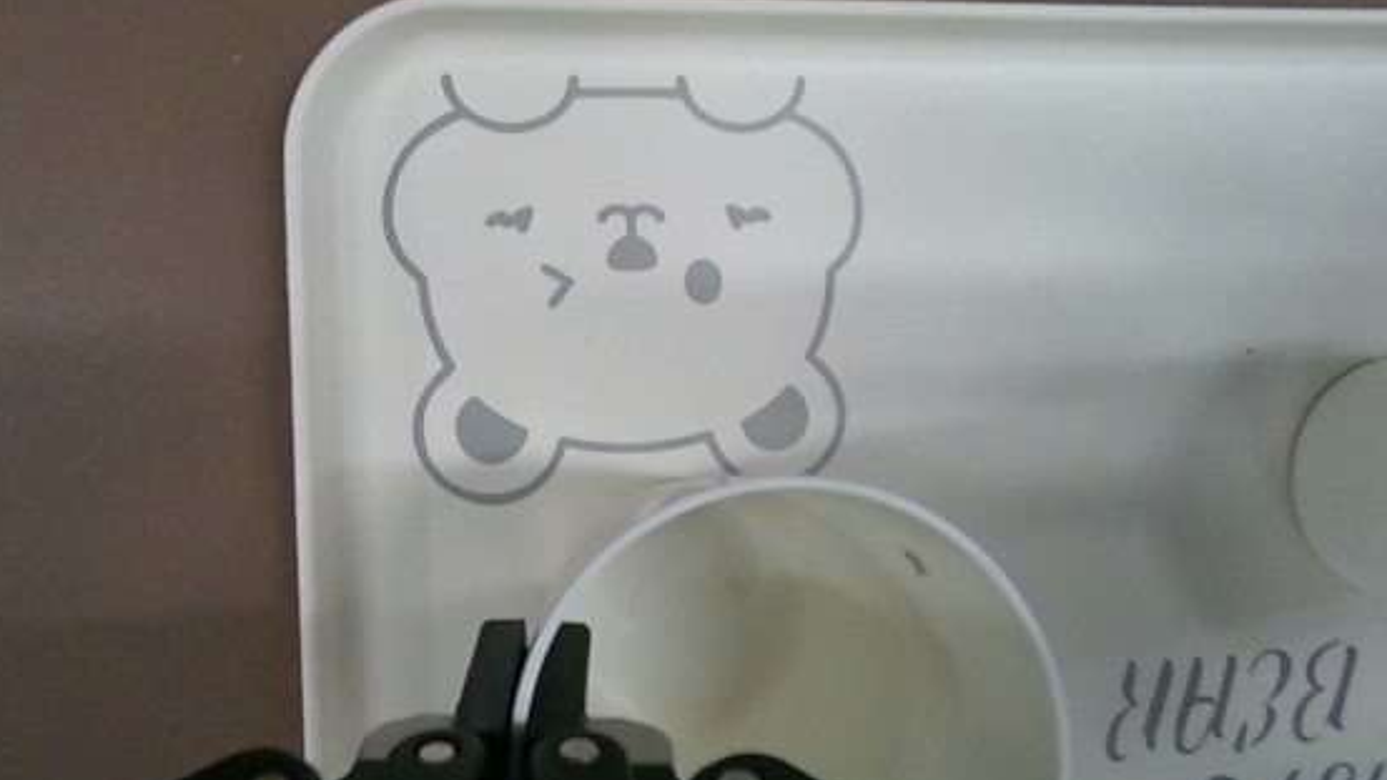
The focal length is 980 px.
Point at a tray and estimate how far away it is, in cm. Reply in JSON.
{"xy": [1032, 272], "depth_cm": 21.9}
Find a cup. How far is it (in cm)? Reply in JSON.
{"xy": [811, 623], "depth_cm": 20.2}
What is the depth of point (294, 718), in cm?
20.3
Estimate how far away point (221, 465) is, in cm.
20.1
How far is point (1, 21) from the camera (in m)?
0.19
